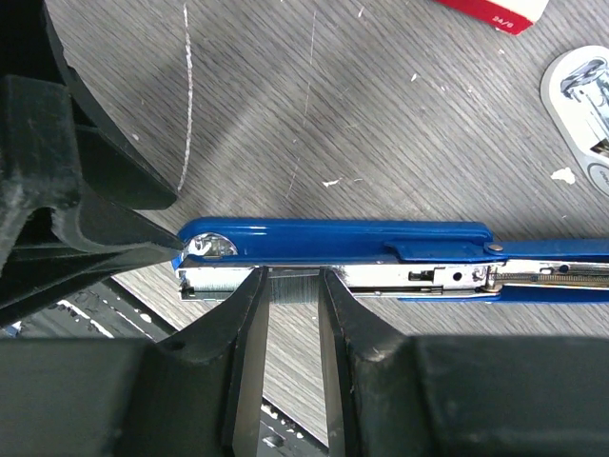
Let me know the depth of pixel (172, 160). [metres]

0.176 meters

Let me know the depth of pixel (294, 352). [metres]

0.204 meters

Let me know the depth of pixel (246, 73). [metres]

0.163 meters

Let me know the depth of pixel (234, 27). [metres]

0.157 meters

Let me know the depth of pixel (175, 351). [metres]

0.071 meters

Let me know the depth of pixel (69, 18). [metres]

0.159 meters

